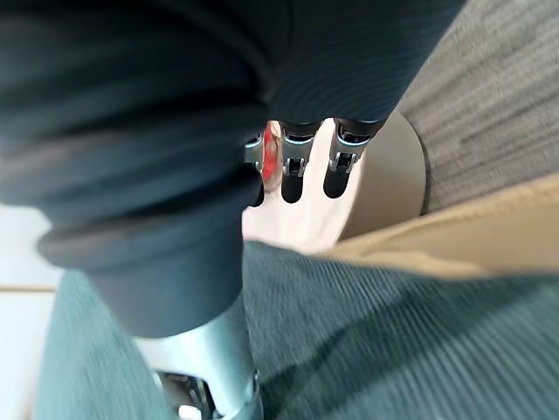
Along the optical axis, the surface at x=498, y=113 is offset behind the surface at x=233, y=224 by 46.2 centimeters.
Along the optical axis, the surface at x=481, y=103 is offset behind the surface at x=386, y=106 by 46.4 centimeters.
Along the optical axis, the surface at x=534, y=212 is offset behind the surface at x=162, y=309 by 7.0 centimeters.
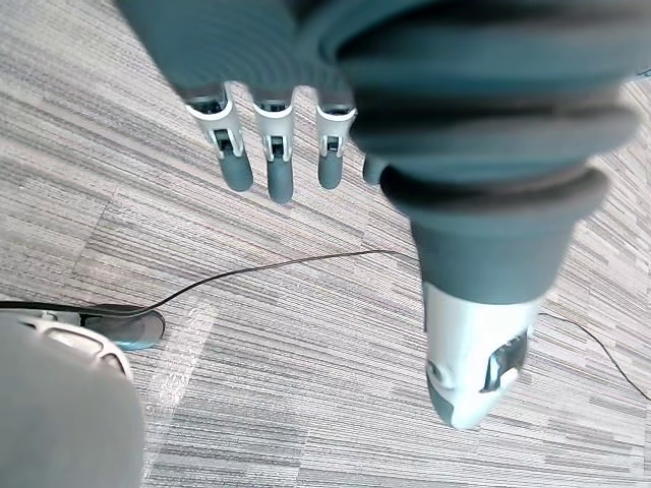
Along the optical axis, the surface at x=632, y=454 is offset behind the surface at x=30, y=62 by 58.6 centimeters.
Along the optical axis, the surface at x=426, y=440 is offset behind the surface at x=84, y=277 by 25.7 centimeters.
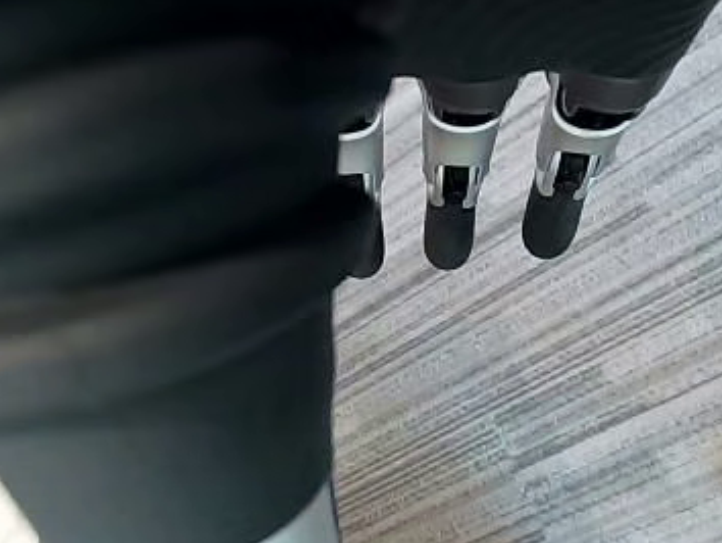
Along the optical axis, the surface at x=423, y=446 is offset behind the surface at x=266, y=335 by 59.3 centimeters.
